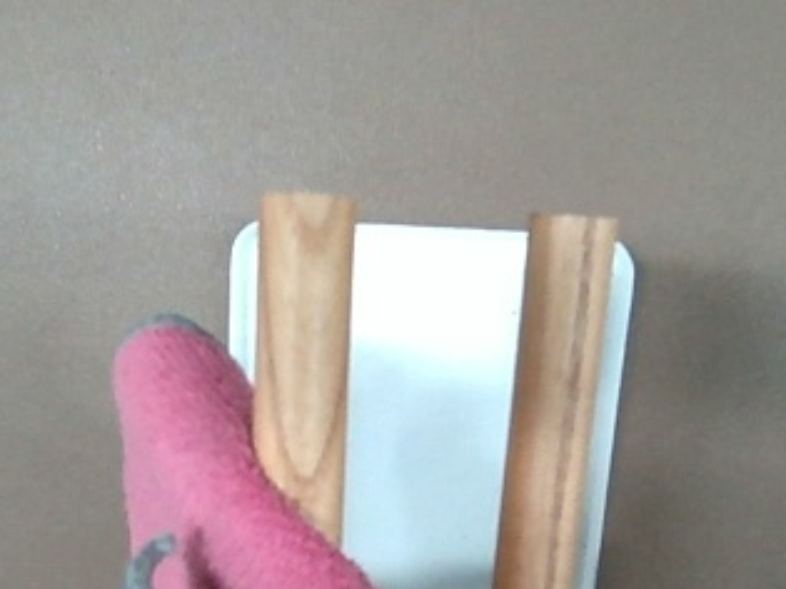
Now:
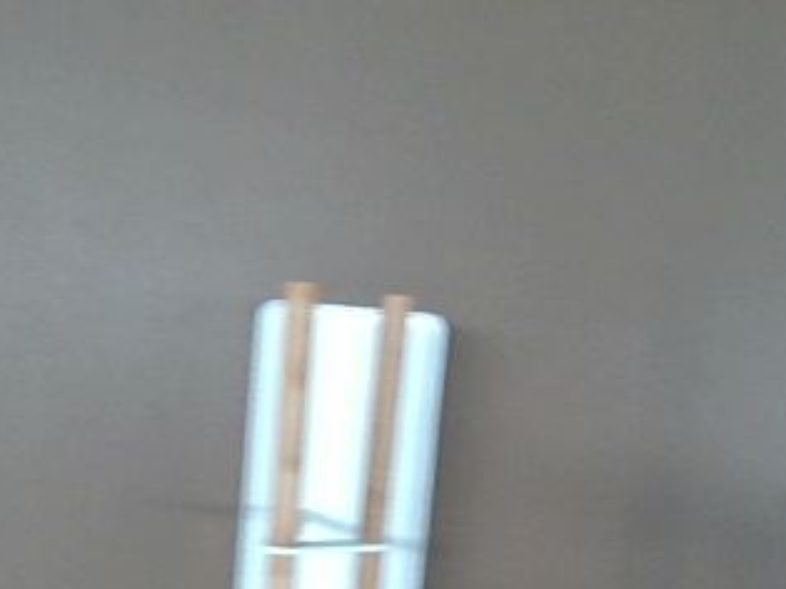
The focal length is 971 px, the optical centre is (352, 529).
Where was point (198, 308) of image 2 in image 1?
[108, 237]
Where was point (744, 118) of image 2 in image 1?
out of view
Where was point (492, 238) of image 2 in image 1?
[745, 53]
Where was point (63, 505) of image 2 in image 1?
out of view
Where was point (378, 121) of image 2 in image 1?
out of view
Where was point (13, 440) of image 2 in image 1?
out of view
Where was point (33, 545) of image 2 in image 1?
out of view
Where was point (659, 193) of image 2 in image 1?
out of view
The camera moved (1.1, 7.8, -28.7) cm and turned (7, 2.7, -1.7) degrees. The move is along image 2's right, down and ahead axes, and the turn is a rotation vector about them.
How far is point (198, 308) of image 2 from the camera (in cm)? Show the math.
Match in image 1: (108, 237)
Lens distortion: small
Without the rotation = (108, 237) rotated by (-7, -2.7, 1.7) degrees = (74, 352)
Parallax in x = 74 − 198 = -124 px
Pixels from centre = 74 − 352 = -278 px
Depth = (focal length × move right − pixels from centre × move ahead) / parallax = (971 × 1.1 − (-278) × (-28.7)) / (-124) = (1068.1 − 7978.6) / (-124) = -6910.5 / (-124) = 55.7 cm
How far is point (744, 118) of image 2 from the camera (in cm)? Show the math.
Match in image 1: out of view, so can't triangulate
Depth by eye ≈ 53.0 cm
